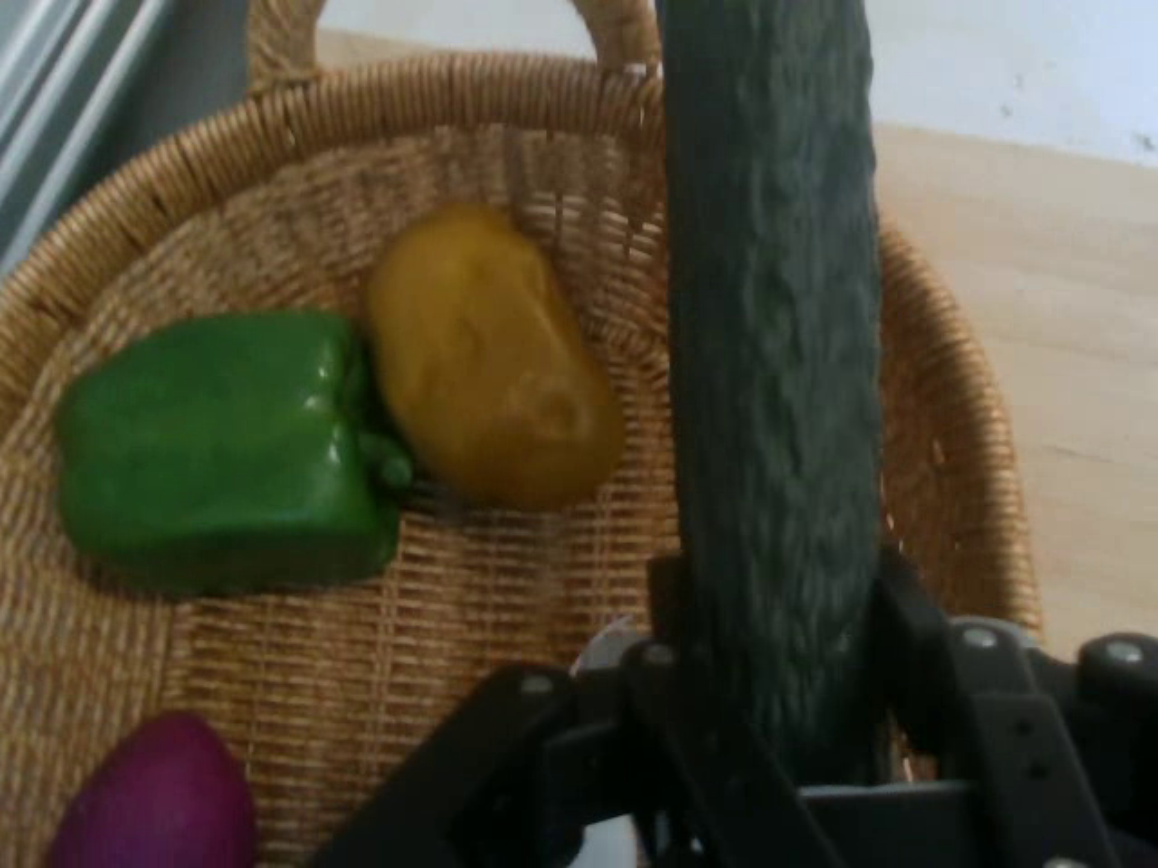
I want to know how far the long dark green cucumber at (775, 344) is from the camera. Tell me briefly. 14.5 cm, roughly.
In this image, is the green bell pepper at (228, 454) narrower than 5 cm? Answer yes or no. no
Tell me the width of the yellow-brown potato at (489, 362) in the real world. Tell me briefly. Roughly 5.6 cm.
